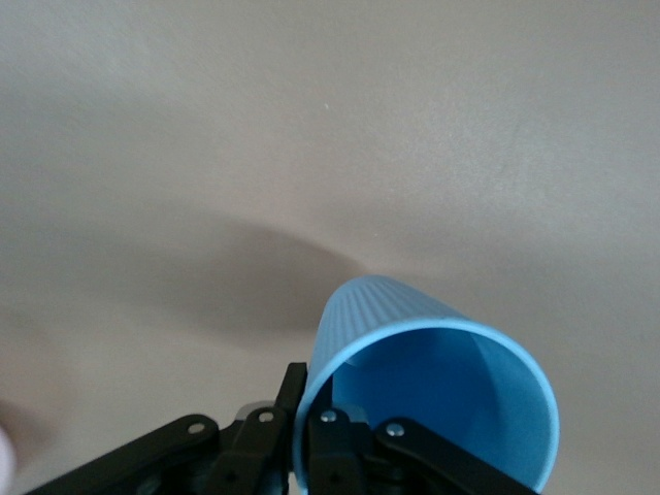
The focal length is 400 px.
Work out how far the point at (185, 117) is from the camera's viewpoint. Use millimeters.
It's 219 mm away.
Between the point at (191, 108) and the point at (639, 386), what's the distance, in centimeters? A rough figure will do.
About 36 cm apart.
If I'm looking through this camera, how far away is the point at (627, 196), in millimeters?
253 mm, roughly.
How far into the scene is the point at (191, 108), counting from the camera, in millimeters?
Roughly 218 mm.
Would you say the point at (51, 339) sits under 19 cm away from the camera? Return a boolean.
False
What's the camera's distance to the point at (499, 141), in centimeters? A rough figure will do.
Its depth is about 24 cm.
